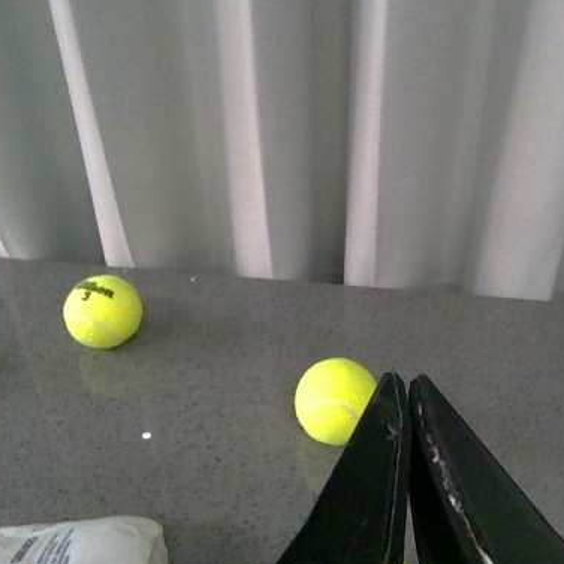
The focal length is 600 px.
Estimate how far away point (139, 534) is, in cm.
34.1
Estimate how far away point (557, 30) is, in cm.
52.1
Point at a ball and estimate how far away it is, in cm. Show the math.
Pixel: (102, 305)
Edge pixels: (63, 311), (141, 311)
Span in the image = 141 - 63 = 78 px
True span ≈ 6.7 cm
Depth = focal length * true span / span in the image = 600 * 6.7 / 78 = 51.5 cm
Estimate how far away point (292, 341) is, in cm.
58.8
